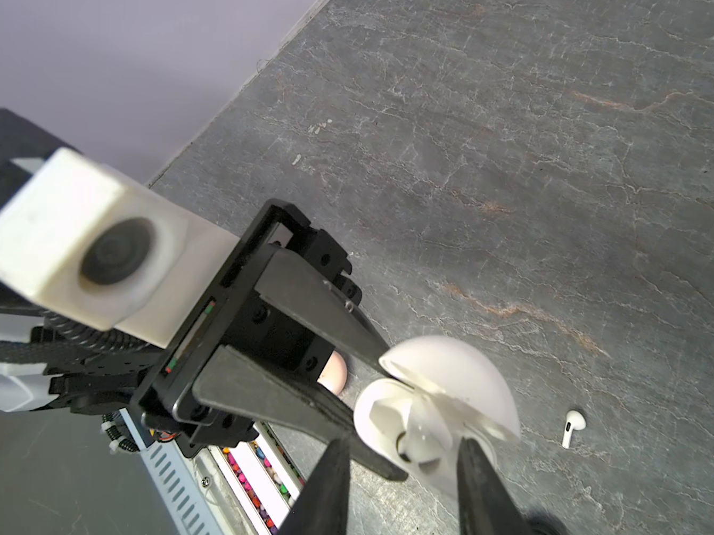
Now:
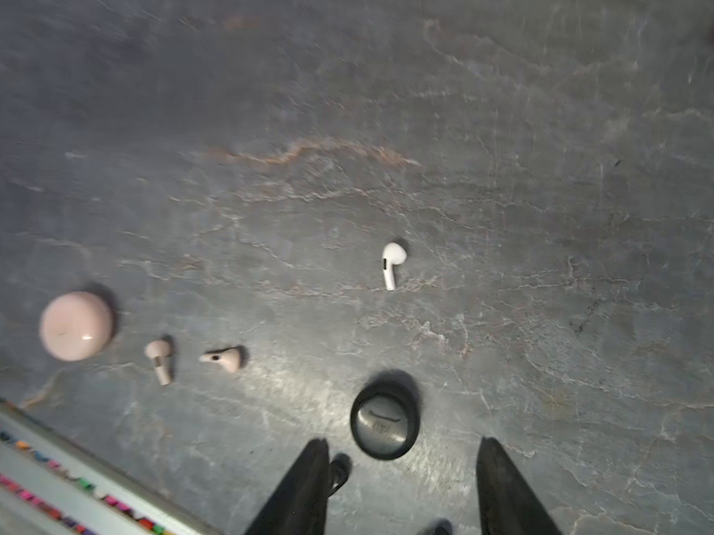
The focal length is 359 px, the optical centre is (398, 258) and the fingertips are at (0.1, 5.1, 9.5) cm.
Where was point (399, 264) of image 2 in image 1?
[577, 430]
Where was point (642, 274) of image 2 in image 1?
out of view
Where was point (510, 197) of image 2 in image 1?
[685, 413]
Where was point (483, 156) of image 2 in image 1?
[666, 371]
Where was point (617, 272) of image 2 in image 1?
out of view
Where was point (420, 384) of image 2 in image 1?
out of view
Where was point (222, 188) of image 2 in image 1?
[450, 315]
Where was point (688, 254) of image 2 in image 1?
out of view
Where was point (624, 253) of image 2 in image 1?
out of view
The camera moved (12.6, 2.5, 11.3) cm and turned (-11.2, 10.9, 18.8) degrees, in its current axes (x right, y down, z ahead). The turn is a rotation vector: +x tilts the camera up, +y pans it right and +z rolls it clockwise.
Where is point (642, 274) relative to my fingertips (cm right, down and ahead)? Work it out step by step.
In image 1: out of view, so can't triangulate
Depth by eye ≈ 25.3 cm
Right of the camera = (x - centre x) · depth / focal length = (642 - 398) · 25.3 / 359 = 17.2 cm
Down from the camera = (y - centre y) · depth / focal length = (274 - 258) · 25.3 / 359 = 1.1 cm
From the fingertips = (right, down, depth) - fingertips = (17.2, 1.1, 25.3) - (0.1, 5.1, 9.5) = (17.1, -4.0, 15.8) cm
Would closing now pinch that exact spot? no
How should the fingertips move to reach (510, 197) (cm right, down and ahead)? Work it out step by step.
In image 1: (685, 413)
Lens distortion: small
Without the rotation = (685, 413) rotated by (11.2, -10.9, -18.8) degrees = (598, 250)
Parallax in x = 598 - 510 = 88 px
Pixels from centre = 598 - 398 = 200 px
Depth = (focal length · move right - pixels from centre · move ahead) / parallax = (359 · 12.6 - 200 · 11.3) / 88 = (4523.4 - 2260) / 88 = 2263.4 / 88 = 25.7 cm
Right of the camera ≈ 8.0 cm
Down from the camera ≈ -4.1 cm
From the fingertips = (right, down, depth) - fingertips = (8.0, -4.1, 25.7) - (0.1, 5.1, 9.5) = (7.9, -9.2, 16.2) cm
Would closing now pinch that exact spot? no
